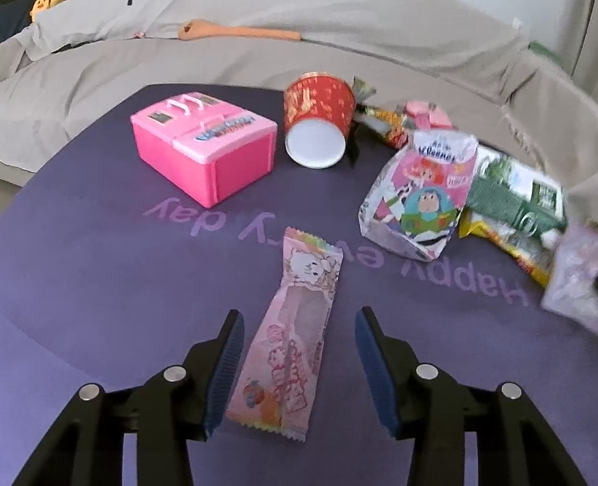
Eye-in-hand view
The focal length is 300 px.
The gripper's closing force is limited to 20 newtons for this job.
Would the surface at 95,304 be more than 2 inches from the camera in this shot?
Answer:
Yes.
Give the depth of the purple tablecloth at pixel 108,276 relative to the camera.
Answer:
6 inches.
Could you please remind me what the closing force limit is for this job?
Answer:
The closing force limit is 20 newtons.
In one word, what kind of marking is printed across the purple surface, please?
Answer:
Lettering
how far between the purple tablecloth at pixel 108,276 and the surface at 367,216
Answer:
7 inches.
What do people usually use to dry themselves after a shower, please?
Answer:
A bath towel
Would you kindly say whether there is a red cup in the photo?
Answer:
Yes, there is a red cup in the photo.
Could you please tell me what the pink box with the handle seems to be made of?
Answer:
The pink box seems to be made of plastic.
